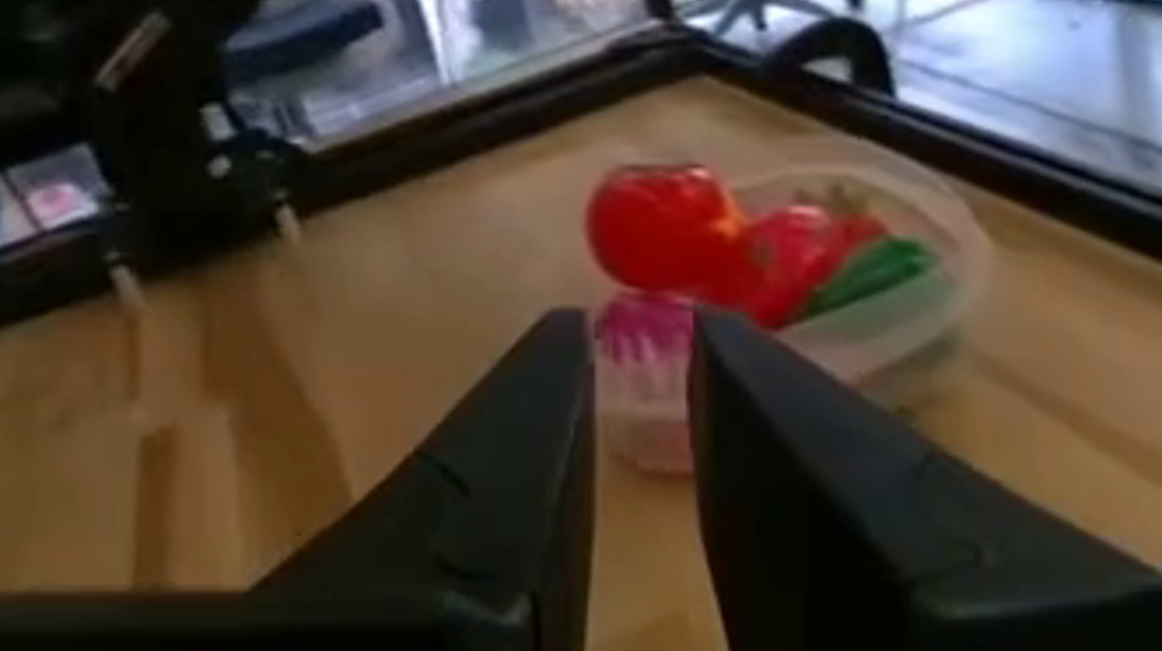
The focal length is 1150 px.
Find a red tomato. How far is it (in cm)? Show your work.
Location: (670, 225)
Edge pixels: (586, 229), (747, 229)
Span in pixels = 747 - 586 = 161 px
Physical span ≈ 6.2 cm
Depth = focal length * physical span / span in pixels = 1150 * 6.2 / 161 = 44.3 cm
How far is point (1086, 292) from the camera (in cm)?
43.2
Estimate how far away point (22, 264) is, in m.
0.730
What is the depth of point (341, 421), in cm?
49.4
